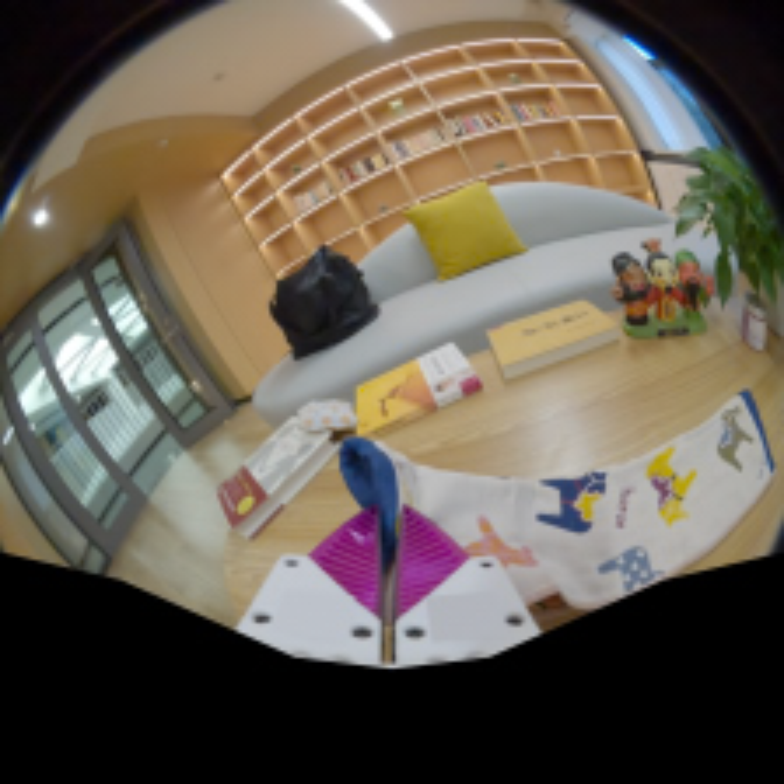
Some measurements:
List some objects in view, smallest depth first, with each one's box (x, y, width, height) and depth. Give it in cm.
colorful figurine: [612, 252, 39, 74], 31.7 cm
yellow book: [486, 301, 134, 77], 41.4 cm
yellow book: [357, 343, 126, 95], 48.2 cm
black leather bag: [270, 245, 108, 115], 103.0 cm
light gray sofa: [252, 182, 466, 242], 106.6 cm
yellow pillow: [406, 182, 122, 98], 111.3 cm

